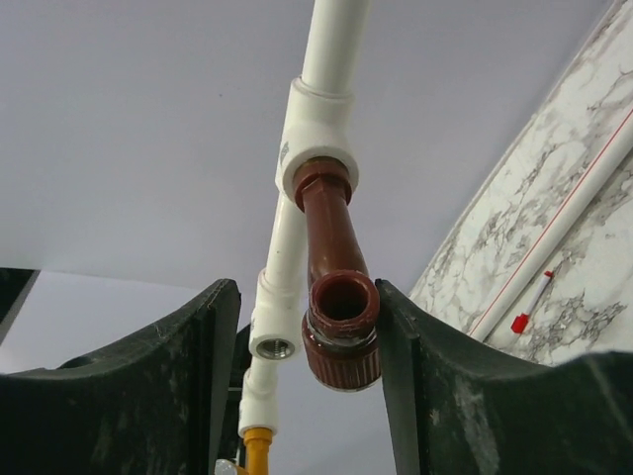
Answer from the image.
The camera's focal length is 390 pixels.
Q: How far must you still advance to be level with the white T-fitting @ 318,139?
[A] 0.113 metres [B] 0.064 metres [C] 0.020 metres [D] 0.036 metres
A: B
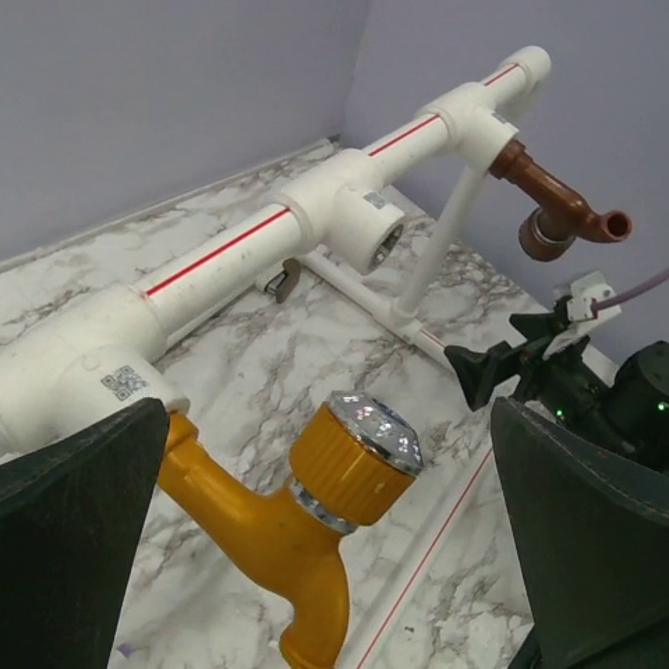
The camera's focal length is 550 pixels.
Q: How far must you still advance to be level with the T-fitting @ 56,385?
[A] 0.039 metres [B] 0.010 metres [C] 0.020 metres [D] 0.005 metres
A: C
